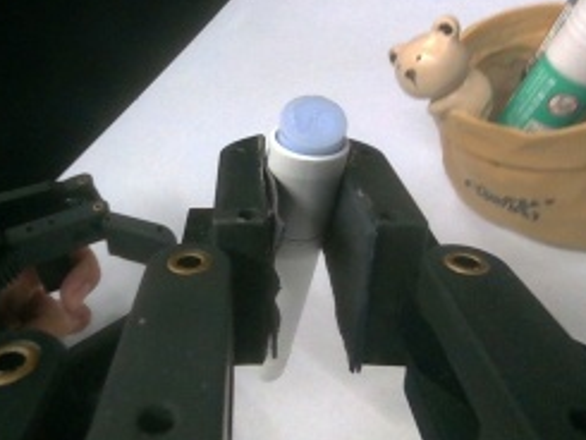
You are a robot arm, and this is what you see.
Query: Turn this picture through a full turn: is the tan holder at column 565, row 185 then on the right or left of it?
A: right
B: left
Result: A: right
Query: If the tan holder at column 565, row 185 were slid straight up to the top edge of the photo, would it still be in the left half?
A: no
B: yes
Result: A: no
